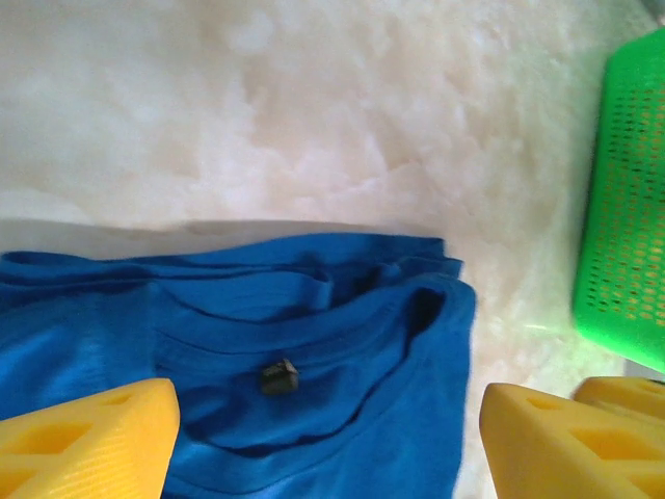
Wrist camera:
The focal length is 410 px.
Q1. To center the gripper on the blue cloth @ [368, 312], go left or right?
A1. right

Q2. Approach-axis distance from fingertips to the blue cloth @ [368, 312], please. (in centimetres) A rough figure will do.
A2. 11

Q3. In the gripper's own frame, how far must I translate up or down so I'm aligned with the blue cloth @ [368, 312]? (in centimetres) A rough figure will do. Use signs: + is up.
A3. -5

